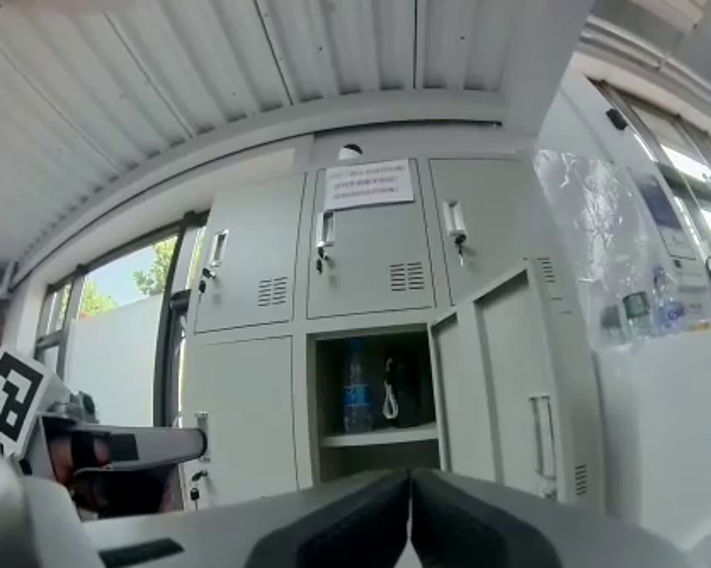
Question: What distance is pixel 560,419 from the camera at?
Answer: About 6.8 inches from the camera.

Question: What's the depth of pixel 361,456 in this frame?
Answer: That's 25.4 inches.

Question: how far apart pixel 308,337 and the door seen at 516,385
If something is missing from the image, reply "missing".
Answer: It comes to 15.4 inches.

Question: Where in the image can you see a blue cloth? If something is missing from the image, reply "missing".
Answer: missing

